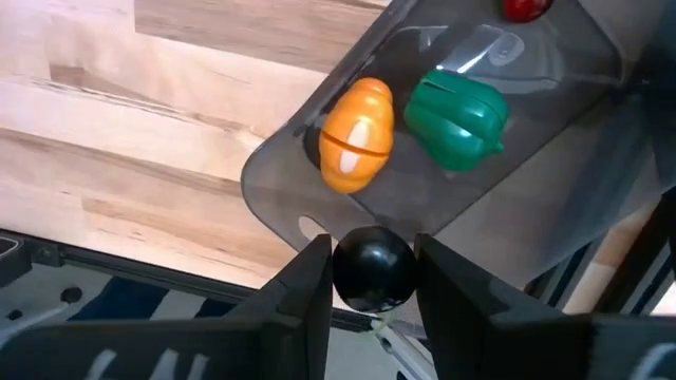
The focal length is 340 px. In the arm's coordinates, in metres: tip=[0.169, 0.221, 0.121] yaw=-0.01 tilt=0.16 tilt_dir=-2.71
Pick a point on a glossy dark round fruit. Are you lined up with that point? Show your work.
Glossy dark round fruit: at (372, 265)
Spot straight below the gripper: (378, 248)
Error right in the picture ≈ -0.001 m
Error up in the picture ≈ 0.007 m, after correcting for the viewing angle (in raw pixels, the point is below the landing spot)
Picture right, in the arm's axes = (cos(yaw), sin(yaw)) = (cos(-0.01), sin(-0.01)) = (1.000, -0.010)
Picture up, in the arm's axes = (-sin(yaw), cos(yaw)) = (0.010, 1.000)
Move = error right × picture right + error up × picture up = -0.001 × (1.000, -0.010) + 0.007 × (0.010, 1.000) = (-0.001, 0.007) m
New position = tip + move = (0.169, 0.221) + (-0.001, 0.007) = (0.168, 0.228) m
Distance to move = √((-0.001)² + 0.007²) = 0.007 m
Lined up (within 0.02 m)? 0.007 < 0.02, so yes
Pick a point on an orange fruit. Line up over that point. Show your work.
Orange fruit: at (358, 131)
Spot straight below the gripper: (378, 248)
Error right in the picture ≈ -0.017 m
Error up in the picture ≈ 0.013 m
Picture right, in the arm's axes = (cos(yaw), sin(yaw)) = (cos(-0.01), sin(-0.01)) = (1.000, -0.010)
Picture up, in the arm's axes = (-sin(yaw), cos(yaw)) = (0.010, 1.000)
Move = error right × picture right + error up × picture up = -0.017 × (1.000, -0.010) + 0.013 × (0.010, 1.000) = (-0.017, 0.013) m
New position = tip + move = (0.169, 0.221) + (-0.017, 0.013) = (0.152, 0.234) m
Distance to move = √((-0.017)² + 0.013²) = 0.021 m
Already lined up (within 0.02 m)? 0.021 ≥ 0.02, so no
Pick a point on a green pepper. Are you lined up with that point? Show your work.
Green pepper: at (454, 117)
Spot straight below the gripper: (378, 248)
Error right in the picture ≈ 0.033 m
Error up in the picture ≈ 0.023 m
Picture right, in the arm's axes = (cos(yaw), sin(yaw)) = (cos(-0.01), sin(-0.01)) = (1.000, -0.010)
Picture up, in the arm's axes = (-sin(yaw), cos(yaw)) = (0.010, 1.000)
Move = error right × picture right + error up × picture up = 0.033 × (1.000, -0.010) + 0.023 × (0.010, 1.000) = (0.033, 0.023) m
New position = tip + move = (0.169, 0.221) + (0.033, 0.023) = (0.202, 0.244) m
Distance to move = √(0.033² + 0.023²) = 0.040 m
Lined up (within 0.02 m)? 0.040 ≥ 0.02, so no
